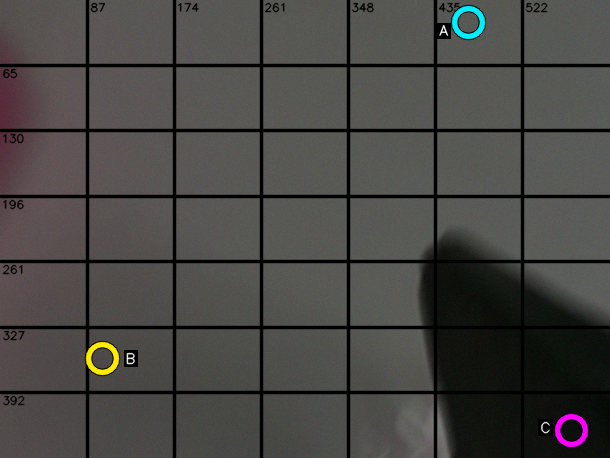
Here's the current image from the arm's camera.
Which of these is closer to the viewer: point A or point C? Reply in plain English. Comparing how far point A and point C are from the camera, the nearer is point C.
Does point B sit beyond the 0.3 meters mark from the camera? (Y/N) Y
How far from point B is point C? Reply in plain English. A straight line from point C to point B would be 0.408 meters long.
